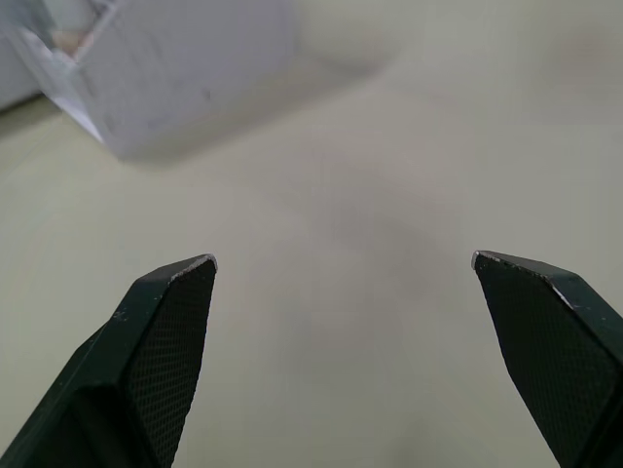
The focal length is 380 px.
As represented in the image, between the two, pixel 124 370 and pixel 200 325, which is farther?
pixel 200 325

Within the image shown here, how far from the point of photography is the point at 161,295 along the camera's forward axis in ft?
0.224

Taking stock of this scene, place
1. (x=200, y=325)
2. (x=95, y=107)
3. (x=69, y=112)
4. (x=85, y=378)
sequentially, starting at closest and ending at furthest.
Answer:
(x=85, y=378) < (x=200, y=325) < (x=95, y=107) < (x=69, y=112)

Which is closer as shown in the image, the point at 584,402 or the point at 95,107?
the point at 584,402

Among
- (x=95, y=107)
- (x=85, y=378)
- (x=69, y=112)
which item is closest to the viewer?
(x=85, y=378)

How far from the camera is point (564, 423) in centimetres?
6.8

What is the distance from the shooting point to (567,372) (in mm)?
67

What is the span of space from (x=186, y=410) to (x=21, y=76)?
0.362 metres

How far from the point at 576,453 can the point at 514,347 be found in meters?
0.023

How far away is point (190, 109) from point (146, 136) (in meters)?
0.041

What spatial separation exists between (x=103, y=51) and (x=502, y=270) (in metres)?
0.256

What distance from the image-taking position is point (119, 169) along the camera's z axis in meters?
0.271

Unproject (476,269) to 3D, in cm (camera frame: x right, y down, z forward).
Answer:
(4.5, 1.1, 10.3)

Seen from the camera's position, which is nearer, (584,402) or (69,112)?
(584,402)

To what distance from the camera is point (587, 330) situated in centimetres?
6.2

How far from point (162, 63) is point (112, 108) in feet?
0.153

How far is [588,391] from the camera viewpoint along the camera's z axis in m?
0.062

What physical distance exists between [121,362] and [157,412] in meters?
0.014

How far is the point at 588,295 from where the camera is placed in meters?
0.069

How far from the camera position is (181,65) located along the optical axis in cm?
27.7

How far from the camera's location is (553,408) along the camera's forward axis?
0.232 ft

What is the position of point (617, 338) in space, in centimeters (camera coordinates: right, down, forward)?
(4.9, 1.7, 6.0)

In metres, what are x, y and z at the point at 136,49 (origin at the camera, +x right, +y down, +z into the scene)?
(-0.114, -0.119, 0.248)
